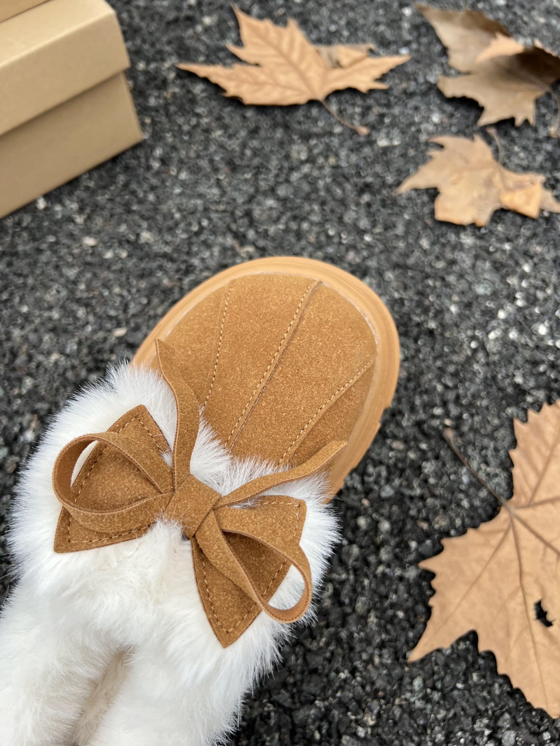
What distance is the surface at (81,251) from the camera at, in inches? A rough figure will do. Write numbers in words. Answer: eighteen inches
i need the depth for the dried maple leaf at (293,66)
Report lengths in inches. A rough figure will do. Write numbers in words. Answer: nineteen inches
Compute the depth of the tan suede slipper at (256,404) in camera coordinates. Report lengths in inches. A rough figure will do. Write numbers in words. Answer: thirteen inches
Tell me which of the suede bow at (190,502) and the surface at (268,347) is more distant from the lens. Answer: the surface at (268,347)
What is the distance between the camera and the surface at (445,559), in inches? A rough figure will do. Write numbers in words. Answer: fifteen inches
